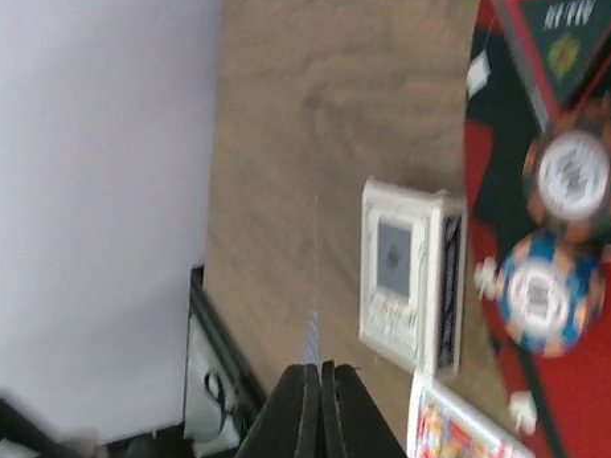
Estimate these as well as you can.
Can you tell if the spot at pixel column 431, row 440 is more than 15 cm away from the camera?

yes

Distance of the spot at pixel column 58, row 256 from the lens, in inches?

24.5

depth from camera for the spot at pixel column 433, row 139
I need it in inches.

10.5

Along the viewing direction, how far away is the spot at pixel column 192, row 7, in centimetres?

56.5

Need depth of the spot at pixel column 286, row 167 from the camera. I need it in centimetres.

42.2

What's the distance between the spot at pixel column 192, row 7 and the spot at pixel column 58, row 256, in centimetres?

33.3

